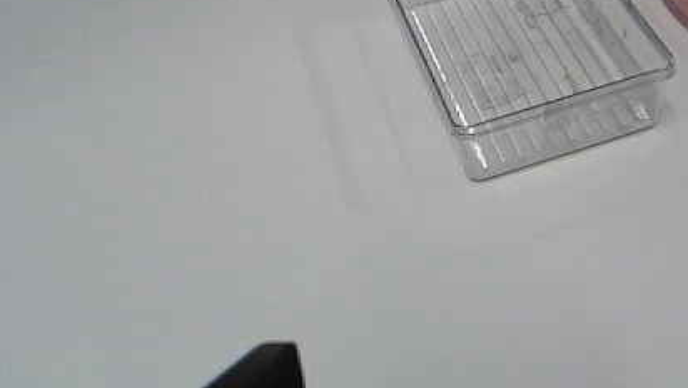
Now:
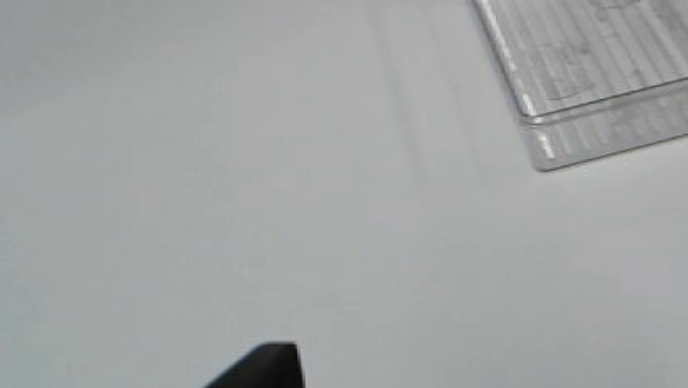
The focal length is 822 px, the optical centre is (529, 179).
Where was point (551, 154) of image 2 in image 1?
[485, 164]
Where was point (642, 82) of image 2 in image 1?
[573, 88]
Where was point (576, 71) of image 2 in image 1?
[507, 79]
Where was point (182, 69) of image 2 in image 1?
[102, 94]
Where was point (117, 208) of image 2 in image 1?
[38, 241]
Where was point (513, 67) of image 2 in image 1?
[445, 78]
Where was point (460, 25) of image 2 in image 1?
[389, 38]
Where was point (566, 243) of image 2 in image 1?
[505, 251]
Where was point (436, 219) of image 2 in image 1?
[373, 235]
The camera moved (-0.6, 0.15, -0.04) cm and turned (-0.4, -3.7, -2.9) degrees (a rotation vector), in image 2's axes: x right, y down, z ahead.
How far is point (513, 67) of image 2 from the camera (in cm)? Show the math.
Match in image 1: (445, 78)
Lens distortion: small
Without the rotation = (445, 78) rotated by (0.4, 3.7, 2.9) degrees = (504, 70)
Disparity in x = 504 - 513 = -9 px, too small to triangulate
Estimated depth ≈ 53.8 cm
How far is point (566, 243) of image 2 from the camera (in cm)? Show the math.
Match in image 1: (505, 251)
Lens distortion: small
Without the rotation = (505, 251) rotated by (0.4, 3.7, 2.9) degrees = (555, 245)
Disparity in x = 555 - 566 = -11 px
Pixels from centre = 555 - 529 = 26 px
Depth = (focal length · move right - pixels from centre · move ahead) / disparity = (822 · (-0.6) - 26 · (-0.04)) / (-11) = (-493.2 - (-1.04)) / (-11) = -492.16 / (-11) = 44.7 cm
